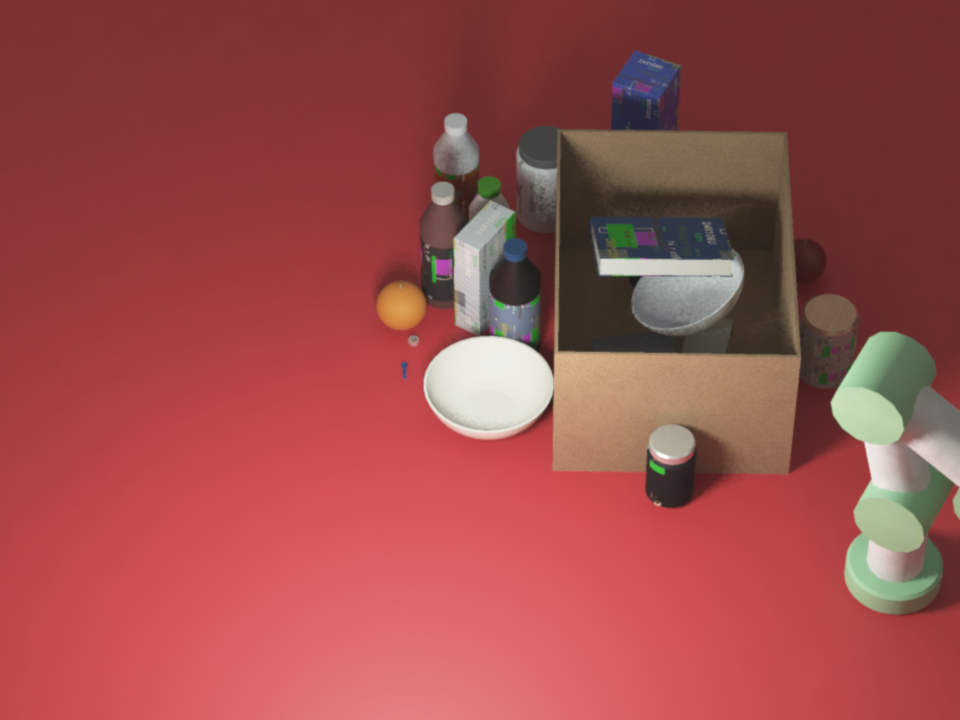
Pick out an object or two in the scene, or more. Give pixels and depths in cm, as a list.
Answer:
- box (478,264): 387.0 cm

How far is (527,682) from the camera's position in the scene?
3589 mm

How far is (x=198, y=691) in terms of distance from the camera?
11.756ft

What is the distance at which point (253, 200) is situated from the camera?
4149 mm

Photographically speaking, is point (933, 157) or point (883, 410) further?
point (933, 157)

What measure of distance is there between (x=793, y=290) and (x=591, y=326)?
14.01 inches

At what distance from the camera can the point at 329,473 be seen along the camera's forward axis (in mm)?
3813

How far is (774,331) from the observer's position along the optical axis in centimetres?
397.1

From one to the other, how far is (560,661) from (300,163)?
3.073ft

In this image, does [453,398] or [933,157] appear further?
[933,157]

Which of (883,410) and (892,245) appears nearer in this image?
(883,410)

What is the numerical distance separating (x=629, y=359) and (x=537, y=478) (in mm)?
239

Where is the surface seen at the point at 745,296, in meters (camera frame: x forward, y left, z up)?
(4.014, -0.356, 0.085)

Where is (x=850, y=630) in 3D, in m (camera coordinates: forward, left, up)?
(3.638, -0.451, -0.329)

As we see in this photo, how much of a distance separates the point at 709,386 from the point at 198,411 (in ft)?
2.227

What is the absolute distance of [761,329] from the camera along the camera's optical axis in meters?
3.973

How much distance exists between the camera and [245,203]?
13.599ft

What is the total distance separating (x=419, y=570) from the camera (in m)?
3.706
